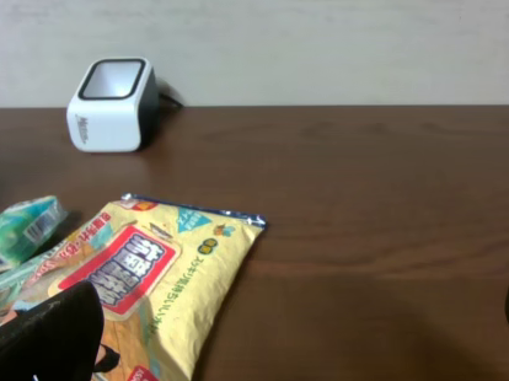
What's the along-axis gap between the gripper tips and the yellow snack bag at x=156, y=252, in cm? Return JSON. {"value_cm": 16.6}
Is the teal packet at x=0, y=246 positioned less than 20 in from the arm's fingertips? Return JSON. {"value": true}
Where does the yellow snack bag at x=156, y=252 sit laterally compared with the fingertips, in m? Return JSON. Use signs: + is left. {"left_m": 0.101}
